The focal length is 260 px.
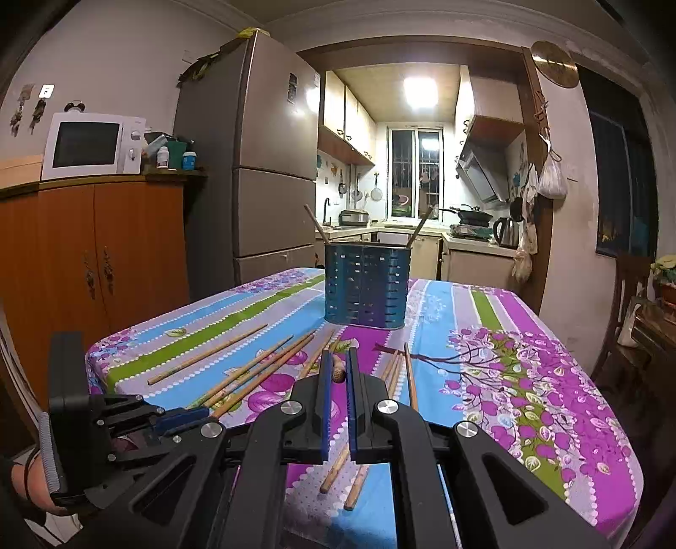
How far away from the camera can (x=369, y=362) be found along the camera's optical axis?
1.113 feet

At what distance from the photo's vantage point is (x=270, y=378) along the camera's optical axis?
29.6cm

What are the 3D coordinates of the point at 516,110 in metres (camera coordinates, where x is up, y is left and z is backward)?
(1.178, -1.190, -1.098)

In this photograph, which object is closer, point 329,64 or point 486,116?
point 486,116

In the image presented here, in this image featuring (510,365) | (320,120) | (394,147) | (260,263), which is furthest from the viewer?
(394,147)

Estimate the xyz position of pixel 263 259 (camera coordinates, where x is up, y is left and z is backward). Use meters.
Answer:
(0.118, 0.306, -1.060)

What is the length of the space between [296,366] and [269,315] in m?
0.19

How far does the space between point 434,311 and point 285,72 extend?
3.999 ft

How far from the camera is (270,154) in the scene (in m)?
0.98

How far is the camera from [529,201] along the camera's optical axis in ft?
3.61

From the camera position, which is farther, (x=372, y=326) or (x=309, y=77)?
(x=309, y=77)

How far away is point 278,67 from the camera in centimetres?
85.2

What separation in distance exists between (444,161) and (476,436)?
12.334 feet

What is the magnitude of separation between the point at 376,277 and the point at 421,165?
11.367ft

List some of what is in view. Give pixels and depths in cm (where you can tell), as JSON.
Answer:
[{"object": "tall fridge", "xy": [262, 169], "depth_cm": 95.9}, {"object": "orange cabinet", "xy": [97, 262]}, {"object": "microwave", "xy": [91, 146]}]

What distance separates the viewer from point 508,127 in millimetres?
1255

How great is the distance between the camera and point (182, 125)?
0.99 m

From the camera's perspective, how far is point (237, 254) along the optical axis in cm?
95.1
